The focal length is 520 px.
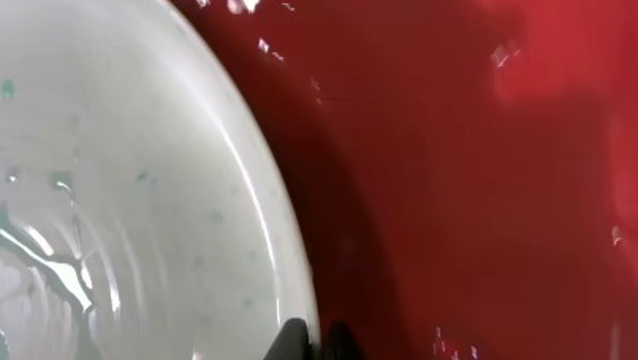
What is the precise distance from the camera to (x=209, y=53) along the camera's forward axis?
0.335ft

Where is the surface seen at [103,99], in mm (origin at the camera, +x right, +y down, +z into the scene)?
(-46, -17, 108)

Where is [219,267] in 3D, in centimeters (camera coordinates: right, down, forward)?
(-2.0, 1.8, 10.6)

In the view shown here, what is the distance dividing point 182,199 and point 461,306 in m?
0.060

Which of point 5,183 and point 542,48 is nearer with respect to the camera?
point 542,48

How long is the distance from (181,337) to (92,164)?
0.136 feet

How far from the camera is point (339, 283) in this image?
0.109 m

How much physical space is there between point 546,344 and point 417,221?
0.033m

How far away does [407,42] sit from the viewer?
0.101 m

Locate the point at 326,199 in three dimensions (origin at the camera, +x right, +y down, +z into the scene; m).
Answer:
(0.002, 0.004, 0.108)

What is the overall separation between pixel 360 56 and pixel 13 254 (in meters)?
0.092

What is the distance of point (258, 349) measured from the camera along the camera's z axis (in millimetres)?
107

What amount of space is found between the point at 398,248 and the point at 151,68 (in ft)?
0.205

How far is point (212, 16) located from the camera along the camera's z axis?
0.366ft

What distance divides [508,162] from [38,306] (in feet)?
0.353

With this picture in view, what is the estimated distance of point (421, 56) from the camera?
3.95 inches

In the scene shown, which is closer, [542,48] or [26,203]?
[542,48]

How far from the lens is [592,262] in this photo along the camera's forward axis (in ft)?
0.313

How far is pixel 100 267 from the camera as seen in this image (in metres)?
0.114

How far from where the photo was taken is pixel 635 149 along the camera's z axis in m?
0.092
